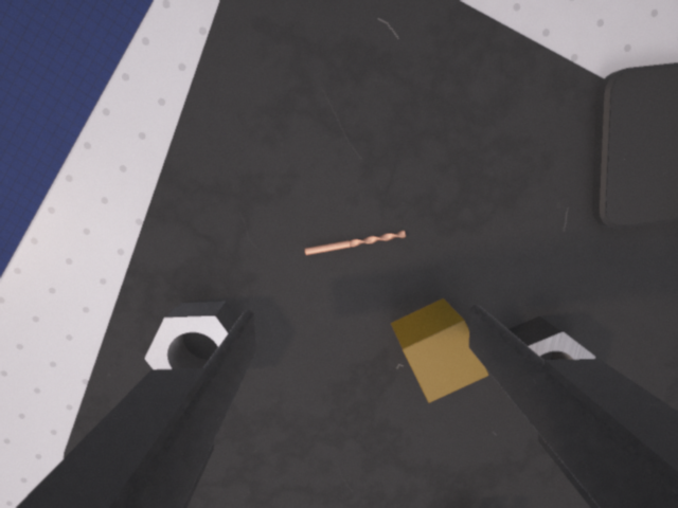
- Camera-wise, the block at pixel <439, 349> or pixel <561, 320>, which is closer?
- The block at pixel <439, 349>.
- Need to know if pixel <22, 402> is further from the camera than the nut at pixel <189, 320>.
- Yes.
- What's the depth to pixel <287, 192>?
- Approx. 180 mm.
- Compute the depth of pixel <503, 247> in camera coordinates.
- Approx. 191 mm.
- Depth estimate for pixel <173, 165>, please.
- Approx. 175 mm.
- Give the depth of pixel <316, 91> relative to the camera.
- Approx. 171 mm.
